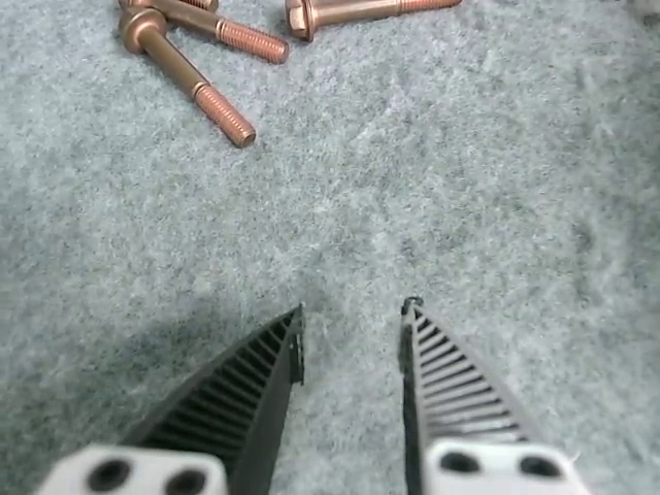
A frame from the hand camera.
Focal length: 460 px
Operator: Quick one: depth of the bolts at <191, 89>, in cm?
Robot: 18.6 centimetres
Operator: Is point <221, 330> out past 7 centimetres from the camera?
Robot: yes
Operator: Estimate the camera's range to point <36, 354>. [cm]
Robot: 16.7 centimetres
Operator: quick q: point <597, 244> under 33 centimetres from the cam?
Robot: yes
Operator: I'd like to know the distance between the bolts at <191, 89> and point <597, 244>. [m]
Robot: 0.163 metres
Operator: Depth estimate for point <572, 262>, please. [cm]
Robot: 16.3 centimetres
